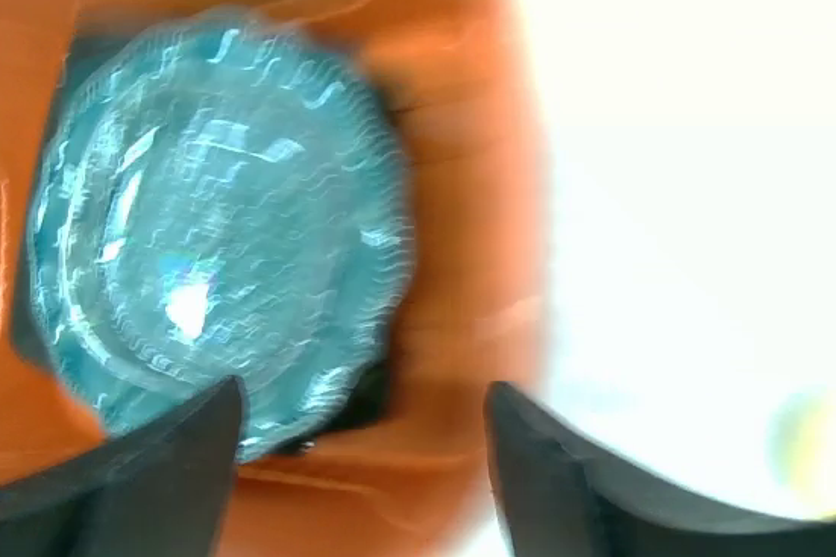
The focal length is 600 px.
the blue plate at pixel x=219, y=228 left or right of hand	left
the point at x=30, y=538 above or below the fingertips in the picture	below
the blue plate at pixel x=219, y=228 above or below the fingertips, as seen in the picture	above
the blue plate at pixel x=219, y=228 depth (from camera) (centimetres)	27.8
